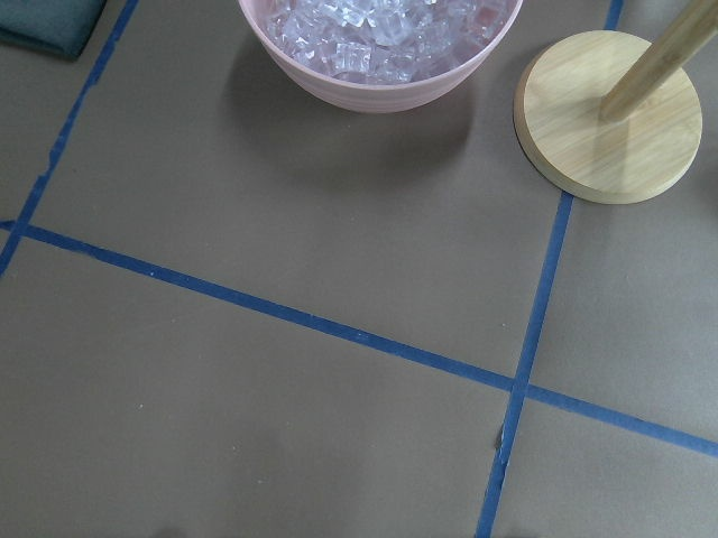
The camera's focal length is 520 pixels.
### Estimate the distance from the camera to the surface at (406, 81). In millimeters, please. Answer in JSON.
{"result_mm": 378}

### From the camera's point of view, is the surface at (149, 260) more than 200mm away? Answer in JSON.
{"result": true}

### distance camera the surface at (356, 231)
In millimeters, please. Answer in JSON.
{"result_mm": 407}

### At what distance from the camera does the surface at (541, 354) appear? In millimeters, please. Answer in JSON.
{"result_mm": 387}

